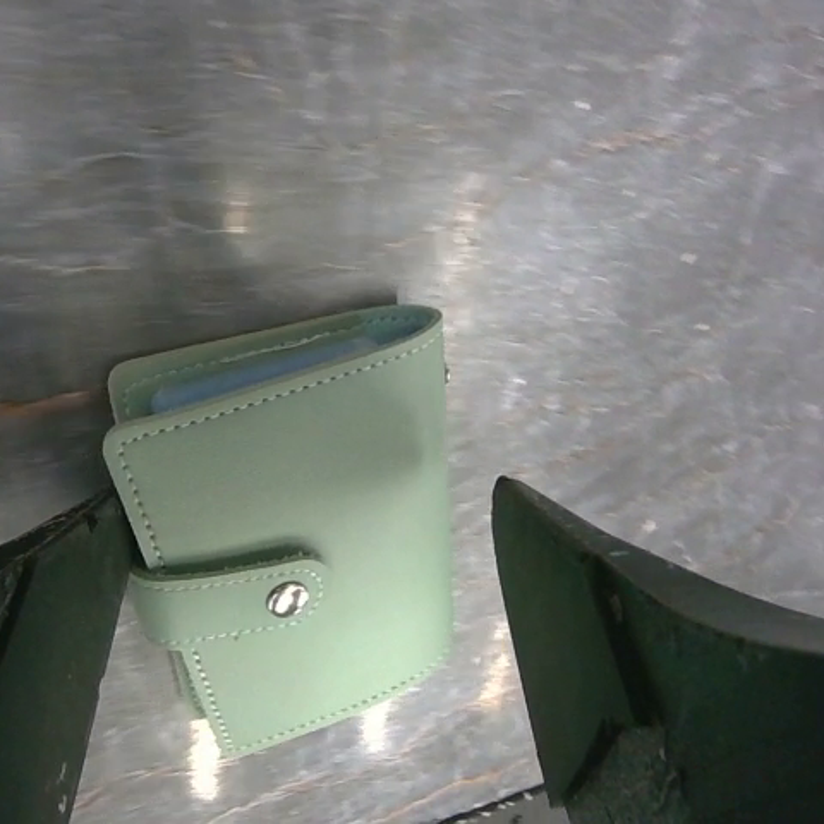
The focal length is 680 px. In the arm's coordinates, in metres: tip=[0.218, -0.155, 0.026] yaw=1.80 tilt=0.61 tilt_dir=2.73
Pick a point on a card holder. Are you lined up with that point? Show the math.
Card holder: at (290, 515)
Going straight down, the gripper lands at: (310, 502)
Error right in the image ~ -0.007 m
Error up in the image ~ 0.002 m
Image right, in the arm's axes = (cos(yaw), sin(yaw)) = (cos(1.80), sin(1.80)) = (-0.227, 0.974)
Image up, in the arm's axes = (-sin(yaw), cos(yaw)) = (-0.974, -0.227)
Move = error right * image right + error up * image up = -0.007 * (-0.227, 0.974) + 0.002 * (-0.974, -0.227) = (0.000, -0.007) m
New position = tip + move = (0.218, -0.155) + (0.000, -0.007) = (0.218, -0.162) m
Length of the move = sqrt(0.000**2 + (-0.007)**2) = 0.007 m
Lined up (within 0.02 m)? 0.007 < 0.02, so yes
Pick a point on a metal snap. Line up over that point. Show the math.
Metal snap: at (287, 596)
Going straight down, the gripper lands at: (310, 502)
Error right in the image ~ -0.008 m
Error up in the image ~ -0.019 m
Image right, in the arm's axes = (cos(yaw), sin(yaw)) = (cos(1.80), sin(1.80)) = (-0.227, 0.974)
Image up, in the arm's axes = (-sin(yaw), cos(yaw)) = (-0.974, -0.227)
Move = error right * image right + error up * image up = -0.008 * (-0.227, 0.974) + (-0.019) * (-0.974, -0.227) = (0.020, -0.003) m
New position = tip + move = (0.218, -0.155) + (0.020, -0.003) = (0.238, -0.158) m
Length of the move = sqrt(0.020**2 + (-0.003)**2) = 0.02022 m
Lined up to begin with (within 0.02 m)? 0.02022 >= 0.02, so no
